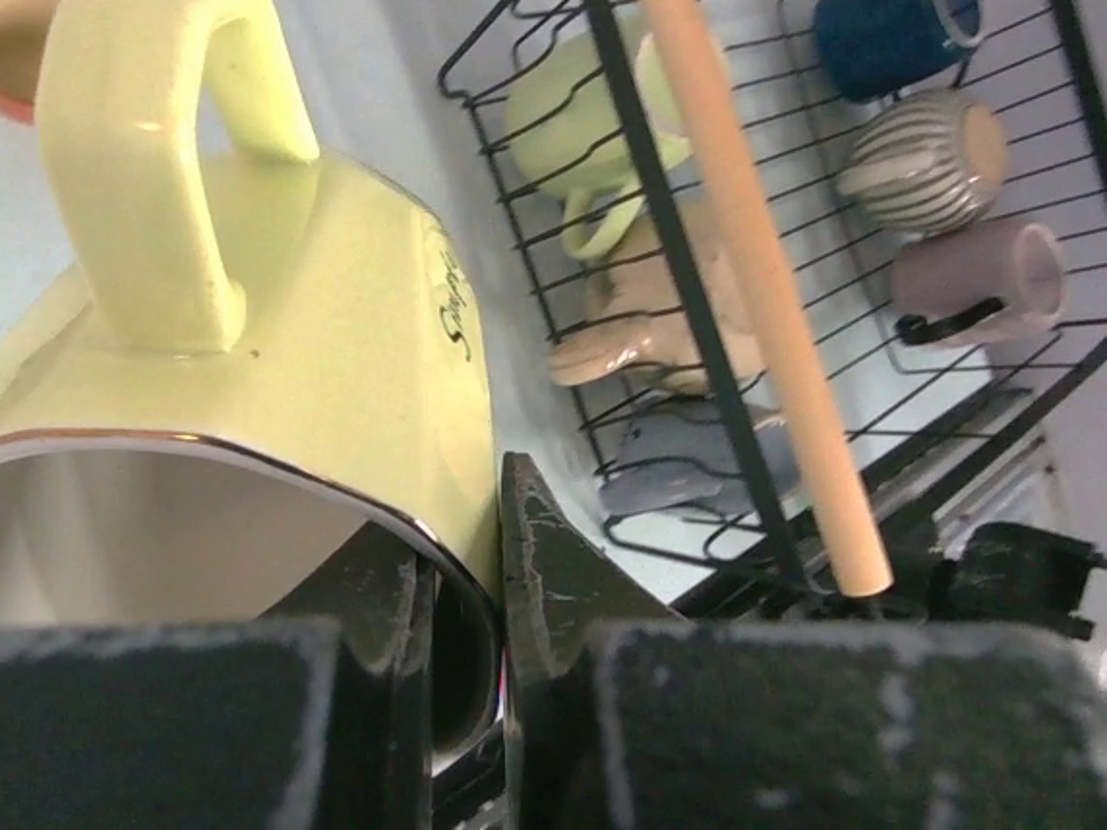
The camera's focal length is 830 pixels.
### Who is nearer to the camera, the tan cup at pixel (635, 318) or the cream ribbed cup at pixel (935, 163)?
The tan cup

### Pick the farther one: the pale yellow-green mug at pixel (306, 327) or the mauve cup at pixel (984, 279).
The mauve cup

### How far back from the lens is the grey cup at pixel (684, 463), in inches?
~16.5 in

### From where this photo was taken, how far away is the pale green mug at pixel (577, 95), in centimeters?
~39.3 cm

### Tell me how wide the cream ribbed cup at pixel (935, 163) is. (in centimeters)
~10.0 cm

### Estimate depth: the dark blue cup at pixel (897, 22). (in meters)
~0.560 m

